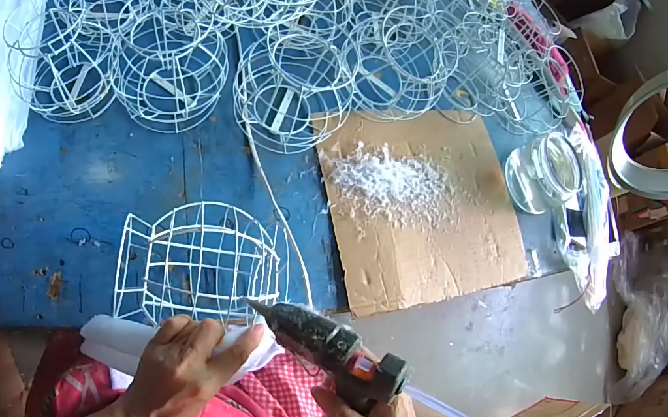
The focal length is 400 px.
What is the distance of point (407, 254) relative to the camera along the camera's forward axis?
1.676ft

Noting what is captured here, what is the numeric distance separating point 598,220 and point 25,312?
3.003 feet

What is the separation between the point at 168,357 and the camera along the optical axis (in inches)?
10.28

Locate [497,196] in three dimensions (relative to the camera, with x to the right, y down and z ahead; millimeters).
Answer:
(260, -19, 597)

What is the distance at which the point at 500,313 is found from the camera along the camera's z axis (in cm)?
135.2

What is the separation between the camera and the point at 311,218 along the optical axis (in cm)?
48.9

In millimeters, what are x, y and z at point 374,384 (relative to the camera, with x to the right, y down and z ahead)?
(32, 113, 247)

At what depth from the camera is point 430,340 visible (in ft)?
4.140

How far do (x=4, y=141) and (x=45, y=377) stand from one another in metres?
0.310

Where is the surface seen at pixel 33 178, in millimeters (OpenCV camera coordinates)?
(-358, -40, 385)

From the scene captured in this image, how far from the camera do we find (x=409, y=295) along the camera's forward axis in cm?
49.3

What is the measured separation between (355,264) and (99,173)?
329 millimetres

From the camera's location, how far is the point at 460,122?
61.9cm

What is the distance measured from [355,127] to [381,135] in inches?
1.53

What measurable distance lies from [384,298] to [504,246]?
0.748 ft

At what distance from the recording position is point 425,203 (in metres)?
0.545

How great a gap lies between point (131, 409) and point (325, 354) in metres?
0.160

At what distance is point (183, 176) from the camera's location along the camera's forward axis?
0.452 m
